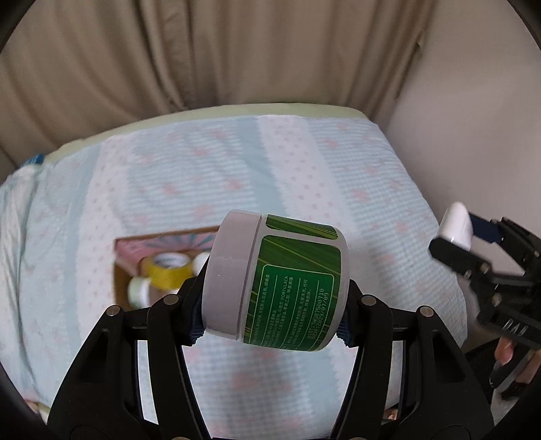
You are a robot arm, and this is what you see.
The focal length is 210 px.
### The bed at pixel [338, 176] is it farther from camera than the green-label jar at pixel [275, 282]?
yep

### Please report the distance between the lens and the yellow tape roll at pixel [165, 269].
33.9 cm

### 10 cm — is point [171, 322] closer than that to the camera?
yep

### Camera-wise, point [396, 66] or point [190, 218], which is closer?
point [190, 218]

### I'm checking: point [229, 364] further than 20 cm from the camera?
yep

### Depth check: is point [316, 48] in front of point [290, 88] from the camera's point of view?
yep

